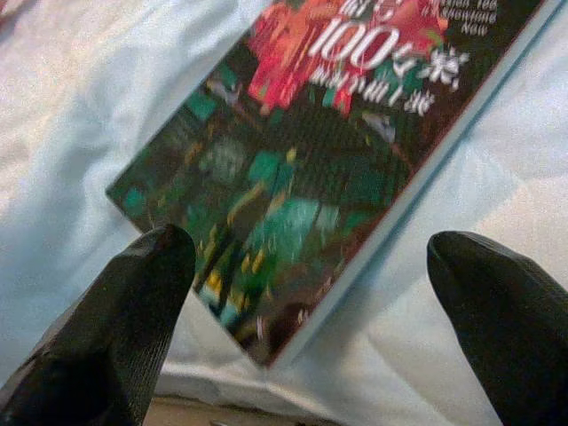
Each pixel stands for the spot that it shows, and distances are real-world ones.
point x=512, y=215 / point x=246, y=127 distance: 4.7 inches
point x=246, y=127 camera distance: 6.9 inches
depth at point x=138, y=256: 3.0 inches
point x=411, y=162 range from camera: 5.2 inches
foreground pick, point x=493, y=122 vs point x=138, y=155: Point x=493, y=122
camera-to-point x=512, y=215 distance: 4.8 inches
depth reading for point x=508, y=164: 5.0 inches
